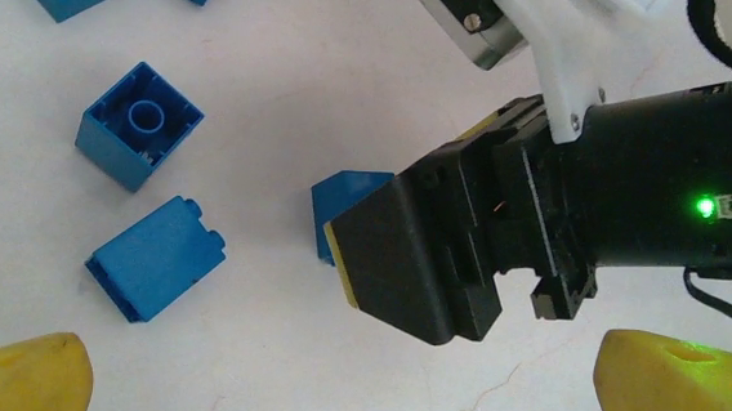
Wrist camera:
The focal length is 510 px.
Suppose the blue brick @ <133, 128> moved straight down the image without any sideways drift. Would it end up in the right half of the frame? no
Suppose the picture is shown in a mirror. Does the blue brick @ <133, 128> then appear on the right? yes
